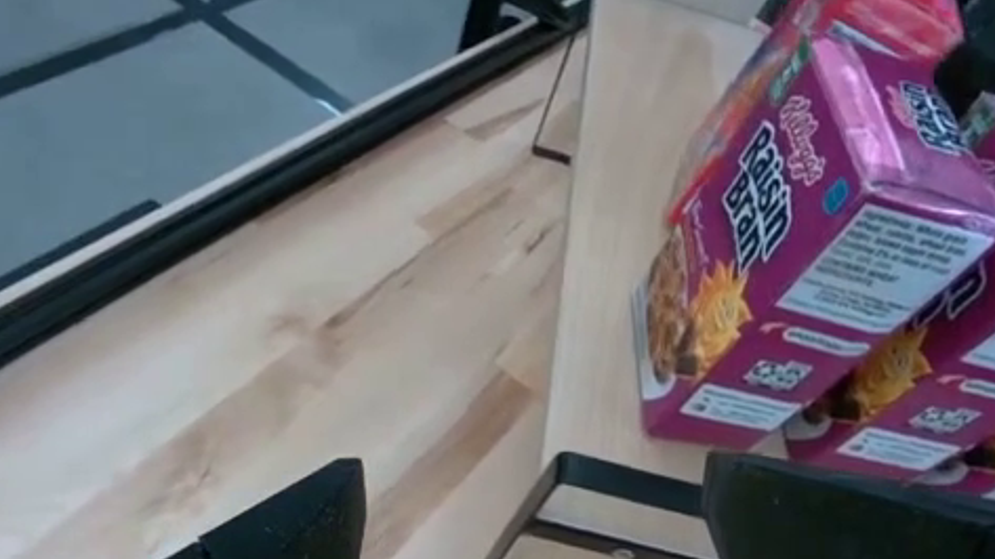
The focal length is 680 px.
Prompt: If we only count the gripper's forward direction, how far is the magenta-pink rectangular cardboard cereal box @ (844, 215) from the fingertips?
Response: 0.073 m

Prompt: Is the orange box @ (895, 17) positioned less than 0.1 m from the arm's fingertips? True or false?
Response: False

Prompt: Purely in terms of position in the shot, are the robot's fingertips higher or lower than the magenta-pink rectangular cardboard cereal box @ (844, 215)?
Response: Lower

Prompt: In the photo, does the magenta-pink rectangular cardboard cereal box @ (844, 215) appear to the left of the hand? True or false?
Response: False

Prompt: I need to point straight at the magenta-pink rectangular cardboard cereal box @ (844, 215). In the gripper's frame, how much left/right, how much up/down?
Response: Right by 0.082 m, then up by 0.034 m

